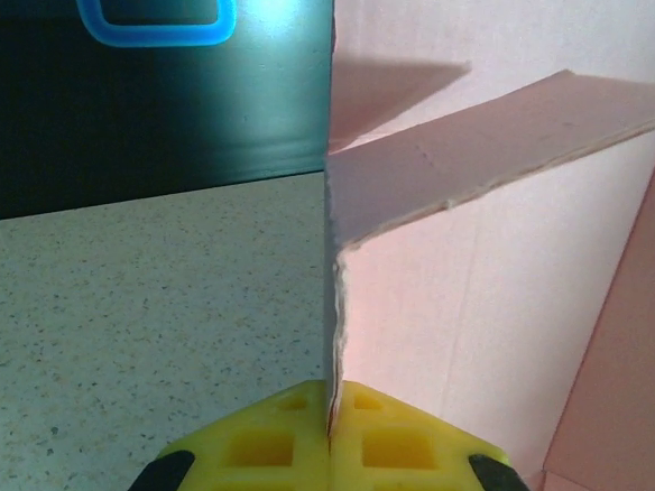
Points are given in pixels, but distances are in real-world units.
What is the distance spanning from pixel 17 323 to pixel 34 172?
0.181m

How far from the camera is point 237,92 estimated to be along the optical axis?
44.2 cm

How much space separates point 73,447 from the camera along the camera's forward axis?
202 mm

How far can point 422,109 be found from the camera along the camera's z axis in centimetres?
8.2

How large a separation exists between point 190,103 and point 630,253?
1.312 feet

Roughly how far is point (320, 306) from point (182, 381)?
0.102 meters

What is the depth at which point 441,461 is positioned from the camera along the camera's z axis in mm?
62

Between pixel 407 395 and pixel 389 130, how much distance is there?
0.075 metres

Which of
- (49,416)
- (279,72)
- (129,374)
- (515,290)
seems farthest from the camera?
(279,72)

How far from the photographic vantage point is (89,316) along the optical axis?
0.282m

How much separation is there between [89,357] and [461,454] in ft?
0.817

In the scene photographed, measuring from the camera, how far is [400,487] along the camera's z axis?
0.058 metres

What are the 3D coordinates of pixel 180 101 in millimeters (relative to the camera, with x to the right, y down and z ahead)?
(-143, -140, 421)

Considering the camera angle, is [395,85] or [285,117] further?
[285,117]

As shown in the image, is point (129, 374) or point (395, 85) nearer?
point (395, 85)

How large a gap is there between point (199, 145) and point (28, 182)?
159 mm

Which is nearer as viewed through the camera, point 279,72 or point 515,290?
point 515,290

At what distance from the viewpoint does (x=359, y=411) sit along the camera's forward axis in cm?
7.8

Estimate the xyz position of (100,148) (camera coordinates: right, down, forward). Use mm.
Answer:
(-215, -92, 409)

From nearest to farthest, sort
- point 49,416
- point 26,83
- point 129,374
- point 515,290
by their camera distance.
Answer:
point 515,290
point 49,416
point 129,374
point 26,83

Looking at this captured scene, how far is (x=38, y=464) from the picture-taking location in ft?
0.638

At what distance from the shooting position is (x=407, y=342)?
0.112 meters

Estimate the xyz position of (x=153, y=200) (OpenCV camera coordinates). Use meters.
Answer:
(-0.177, -0.046, 0.440)
